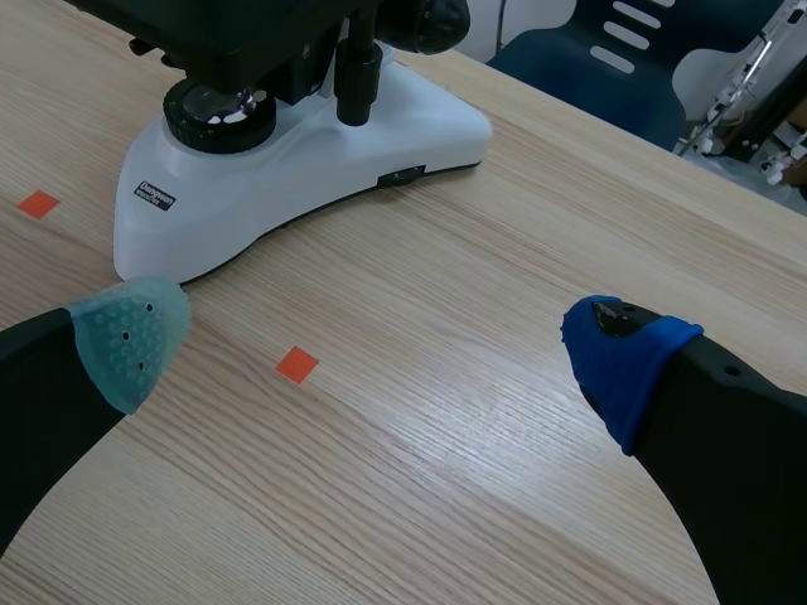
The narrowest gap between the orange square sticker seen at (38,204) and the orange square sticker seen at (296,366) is 19.5 cm.
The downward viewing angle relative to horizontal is 57°.
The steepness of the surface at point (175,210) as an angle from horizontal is 18°.
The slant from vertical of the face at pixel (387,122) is 70°.
